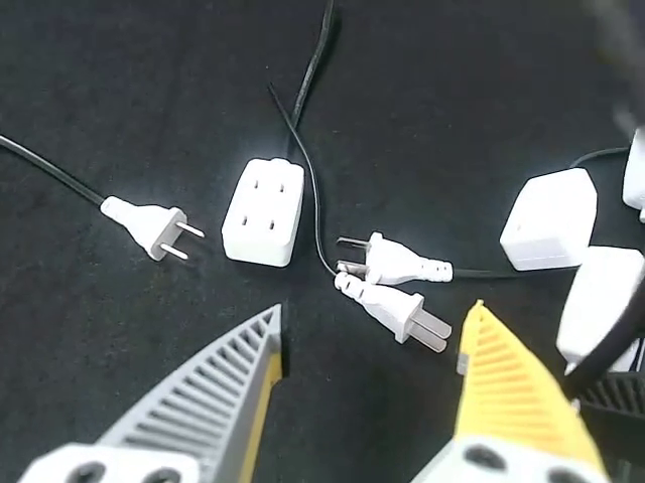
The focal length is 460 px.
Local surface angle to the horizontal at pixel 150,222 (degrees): 12
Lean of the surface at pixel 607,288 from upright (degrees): 65
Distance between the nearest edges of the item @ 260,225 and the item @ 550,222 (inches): 3
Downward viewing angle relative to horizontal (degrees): 63
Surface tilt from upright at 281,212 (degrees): 84
